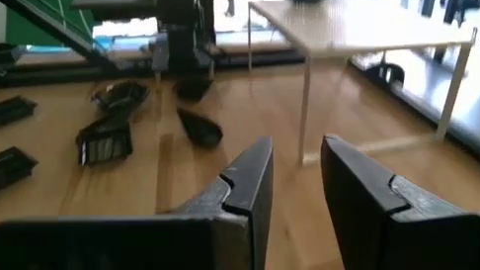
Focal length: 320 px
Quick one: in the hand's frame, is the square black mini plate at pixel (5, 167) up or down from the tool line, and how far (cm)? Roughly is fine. The gripper should go 16 centimeters down.
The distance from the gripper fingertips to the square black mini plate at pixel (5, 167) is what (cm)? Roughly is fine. That's about 42 centimeters.
